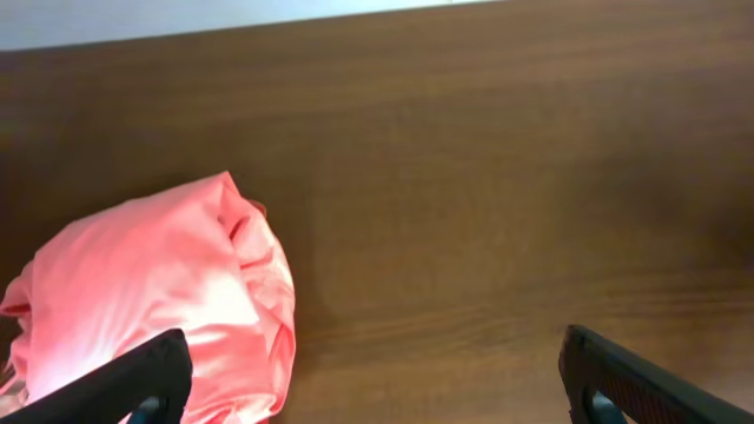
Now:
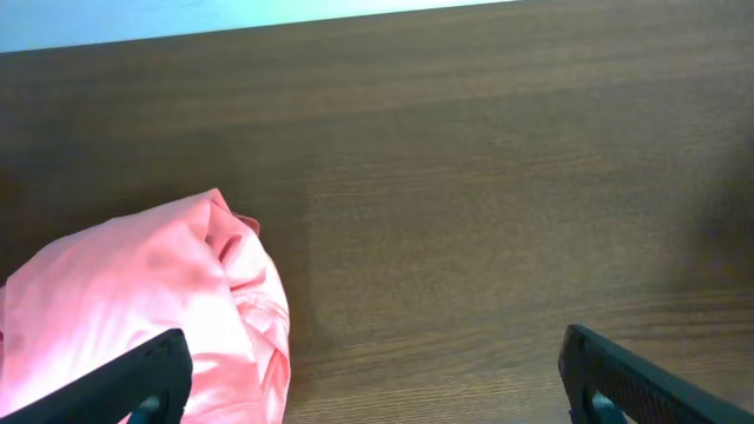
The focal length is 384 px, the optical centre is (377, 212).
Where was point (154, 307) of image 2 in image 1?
[170, 281]
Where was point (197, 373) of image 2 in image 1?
[208, 344]
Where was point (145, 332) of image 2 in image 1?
[162, 304]
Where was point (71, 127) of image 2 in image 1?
[87, 117]
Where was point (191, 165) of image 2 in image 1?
[201, 153]
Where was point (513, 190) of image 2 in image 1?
[508, 178]
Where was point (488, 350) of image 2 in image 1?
[482, 328]
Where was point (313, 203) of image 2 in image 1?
[318, 189]
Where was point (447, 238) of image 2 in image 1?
[444, 223]
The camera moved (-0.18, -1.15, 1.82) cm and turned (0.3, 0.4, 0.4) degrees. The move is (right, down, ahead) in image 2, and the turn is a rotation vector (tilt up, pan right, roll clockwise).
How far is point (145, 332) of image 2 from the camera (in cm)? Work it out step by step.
In image 1: (162, 304)
Lens distortion: small
With the camera's turn undone = (162, 304) rotated by (-0.3, -0.4, -0.4) degrees = (159, 308)
Shift in y = 308 − 332 = -24 px
Pixels from centre = 308 − 212 = 96 px
Depth = (focal length × move down − pixels from centre × move ahead) / shift = (384 × (-1.15) − 96 × 1.82) / (-24) = (-441.6 − 174.72) / (-24) = -616.32 / (-24) = 25.7 cm
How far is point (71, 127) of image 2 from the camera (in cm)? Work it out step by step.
In image 1: (87, 117)
Lens distortion: small
With the camera's turn undone = (87, 117) rotated by (-0.3, -0.4, -0.4) degrees = (82, 121)
Shift in x = 82 − 71 = 11 px
Pixels from centre = 82 − 377 = -295 px
Depth = (focal length × move right − pixels from centre × move ahead) / shift = (384 × (-0.18) − (-295) × 1.82) / 11 = (-69.12 − (-536.9)) / 11 = 467.78 / 11 = 42.5 cm
